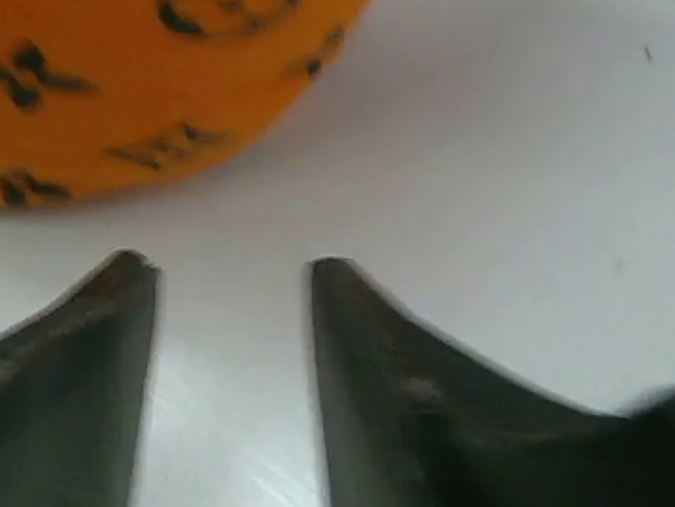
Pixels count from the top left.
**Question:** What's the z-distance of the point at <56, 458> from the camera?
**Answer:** 3 inches.

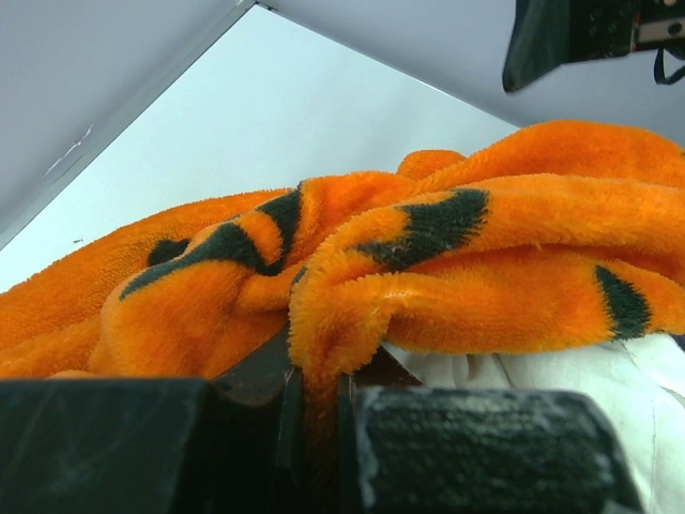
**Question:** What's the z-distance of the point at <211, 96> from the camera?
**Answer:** 28 inches.

